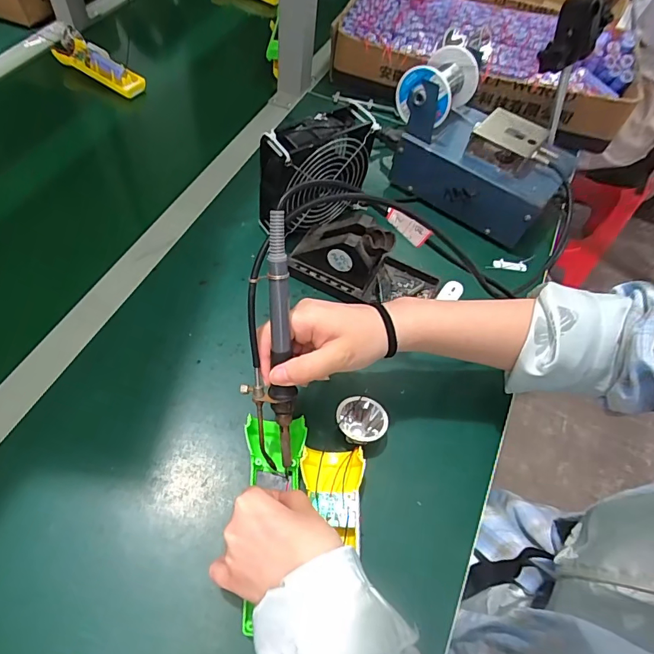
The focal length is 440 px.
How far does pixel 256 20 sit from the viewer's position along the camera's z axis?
3.123 feet

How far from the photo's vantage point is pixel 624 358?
357 mm

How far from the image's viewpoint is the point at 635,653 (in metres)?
0.217

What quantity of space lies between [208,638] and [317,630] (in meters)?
0.127

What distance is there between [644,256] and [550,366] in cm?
168.1

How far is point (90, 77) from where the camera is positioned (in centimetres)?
67.5

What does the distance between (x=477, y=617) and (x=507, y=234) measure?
1.310ft

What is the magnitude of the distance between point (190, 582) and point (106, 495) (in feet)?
0.329

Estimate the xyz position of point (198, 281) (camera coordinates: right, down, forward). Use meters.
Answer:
(-0.145, -0.050, 0.476)

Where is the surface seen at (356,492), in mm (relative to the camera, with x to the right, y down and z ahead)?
(21, 131, 347)

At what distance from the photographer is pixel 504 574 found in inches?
18.04

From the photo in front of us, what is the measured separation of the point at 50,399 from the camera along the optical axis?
376 mm

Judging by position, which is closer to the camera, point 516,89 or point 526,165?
point 526,165

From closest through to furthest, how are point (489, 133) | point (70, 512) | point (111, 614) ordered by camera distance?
point (111, 614)
point (70, 512)
point (489, 133)

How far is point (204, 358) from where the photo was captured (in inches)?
16.76

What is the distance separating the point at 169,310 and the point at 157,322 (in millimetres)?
19

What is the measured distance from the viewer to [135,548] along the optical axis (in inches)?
13.00

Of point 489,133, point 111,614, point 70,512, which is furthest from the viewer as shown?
point 489,133

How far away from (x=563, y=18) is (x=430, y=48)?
0.229 m

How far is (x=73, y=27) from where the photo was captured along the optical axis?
29.51 inches

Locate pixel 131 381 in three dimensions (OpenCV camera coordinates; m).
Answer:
(-0.190, 0.052, 0.402)

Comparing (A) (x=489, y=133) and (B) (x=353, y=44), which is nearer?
(A) (x=489, y=133)

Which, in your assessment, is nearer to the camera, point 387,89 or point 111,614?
point 111,614
